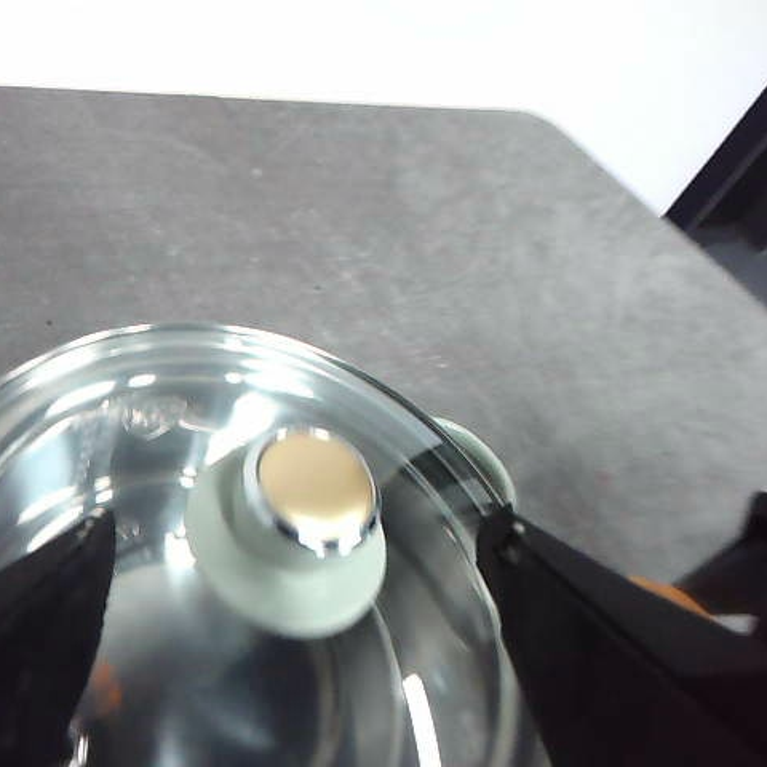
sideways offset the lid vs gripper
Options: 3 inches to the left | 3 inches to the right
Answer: 3 inches to the left
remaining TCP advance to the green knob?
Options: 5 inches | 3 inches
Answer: 3 inches
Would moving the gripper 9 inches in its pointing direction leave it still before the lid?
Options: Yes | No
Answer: No
